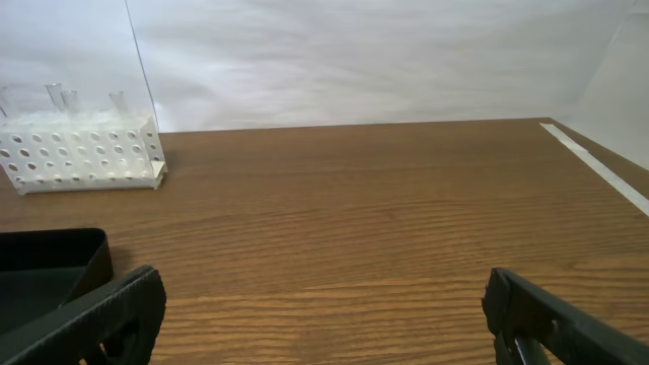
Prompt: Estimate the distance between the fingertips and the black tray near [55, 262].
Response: 35.2 centimeters

